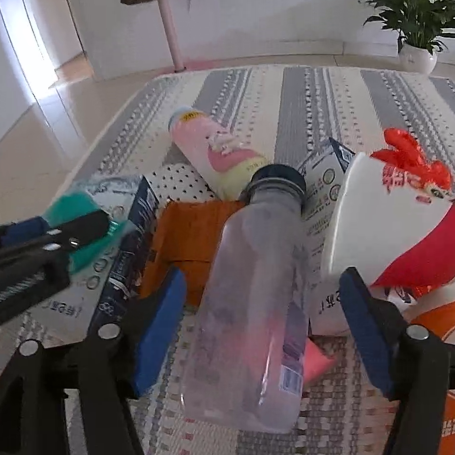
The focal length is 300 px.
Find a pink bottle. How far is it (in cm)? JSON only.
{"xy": [214, 155], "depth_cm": 24.2}
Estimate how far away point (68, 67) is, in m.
2.27
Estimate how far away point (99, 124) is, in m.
1.24
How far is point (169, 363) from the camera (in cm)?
17.3
